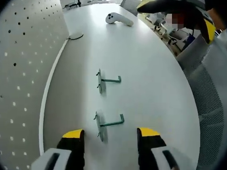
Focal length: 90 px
Operator: Depth order question: does pixel [153, 59] come after pixel [182, 103] going away from the camera?
Robot: Yes
Operator: Quick one: depth of the table located at [149, 72]? Tell me briefly.
Robot: Seen from the camera, the table located at [149, 72] lies at a depth of 6.9 inches.
Operator: Which is at less depth: the controller located at [118, 19] or pixel [160, 139]? Tell me briefly.
Robot: The nearer to the camera, of the controller located at [118, 19] and pixel [160, 139], is pixel [160, 139].
Operator: What depth does the camera see pixel [52, 96] at? Tell me briefly.
Robot: The range from the camera to pixel [52, 96] is 5.6 inches.
Operator: How much distance separates the camera from pixel [97, 131]? Tell me briefly.
Robot: From the lens, pixel [97, 131] is about 4.6 inches away.
Operator: When you look at this photo, can you tell me which of the two, pixel [77, 26] or pixel [112, 161], is positioned farther away from the camera that took it? Tell me briefly.
Robot: Comparing how far pixel [77, 26] and pixel [112, 161] are from the camera, the farther is pixel [77, 26].
